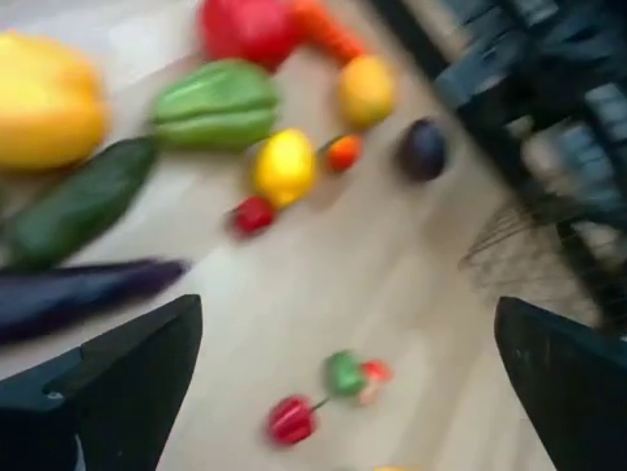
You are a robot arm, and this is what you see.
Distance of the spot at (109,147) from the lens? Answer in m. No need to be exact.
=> Somewhere near 0.29 metres.
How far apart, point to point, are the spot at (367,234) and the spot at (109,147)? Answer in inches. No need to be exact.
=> Roughly 10 inches in a straight line.
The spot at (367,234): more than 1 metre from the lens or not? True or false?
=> False.
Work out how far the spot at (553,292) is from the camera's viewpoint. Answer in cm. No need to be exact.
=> 60 centimetres.
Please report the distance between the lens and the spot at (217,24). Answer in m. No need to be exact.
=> Roughly 0.36 metres from the viewpoint.
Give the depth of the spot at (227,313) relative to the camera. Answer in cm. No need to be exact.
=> 33 centimetres, roughly.
